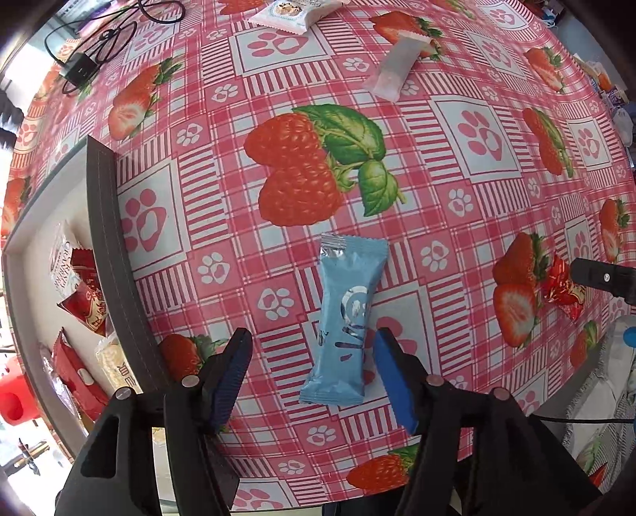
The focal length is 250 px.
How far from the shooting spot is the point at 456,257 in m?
0.131

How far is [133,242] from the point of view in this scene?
131 millimetres

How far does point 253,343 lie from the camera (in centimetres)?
13.1

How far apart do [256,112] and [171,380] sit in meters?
0.180

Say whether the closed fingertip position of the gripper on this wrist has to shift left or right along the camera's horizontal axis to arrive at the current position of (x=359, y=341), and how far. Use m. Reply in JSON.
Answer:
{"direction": "right", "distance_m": 0.023}

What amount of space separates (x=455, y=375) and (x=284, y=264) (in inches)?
5.20

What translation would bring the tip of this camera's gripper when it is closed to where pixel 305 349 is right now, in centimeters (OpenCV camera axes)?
(-0.4, 0.9, 0.1)

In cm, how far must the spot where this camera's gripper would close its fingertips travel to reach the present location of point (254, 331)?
3.3

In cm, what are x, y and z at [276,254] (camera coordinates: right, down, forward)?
(-2.0, -0.9, 13.1)

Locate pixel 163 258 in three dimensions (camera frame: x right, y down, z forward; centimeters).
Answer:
(-9.2, -0.7, 13.1)

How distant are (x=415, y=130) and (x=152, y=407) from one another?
0.649ft

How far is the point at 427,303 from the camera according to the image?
5.19 inches

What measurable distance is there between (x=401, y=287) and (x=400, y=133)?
0.096 metres

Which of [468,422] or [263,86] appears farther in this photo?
[263,86]

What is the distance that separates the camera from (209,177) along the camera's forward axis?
130 millimetres

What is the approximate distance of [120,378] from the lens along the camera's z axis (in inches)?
4.51

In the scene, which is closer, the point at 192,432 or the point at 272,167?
the point at 192,432

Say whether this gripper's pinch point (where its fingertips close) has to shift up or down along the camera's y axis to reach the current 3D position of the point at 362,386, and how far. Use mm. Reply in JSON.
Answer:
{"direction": "down", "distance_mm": 29}

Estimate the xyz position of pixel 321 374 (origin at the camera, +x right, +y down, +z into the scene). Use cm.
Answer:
(0.5, 5.4, 11.9)

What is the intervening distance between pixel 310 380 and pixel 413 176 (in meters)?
0.131

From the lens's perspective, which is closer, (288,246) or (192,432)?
(192,432)

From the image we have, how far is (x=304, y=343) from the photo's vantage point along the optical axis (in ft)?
0.432

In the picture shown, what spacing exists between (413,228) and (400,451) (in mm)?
153

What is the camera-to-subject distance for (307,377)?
12.7 centimetres

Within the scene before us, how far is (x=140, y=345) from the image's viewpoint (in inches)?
4.43
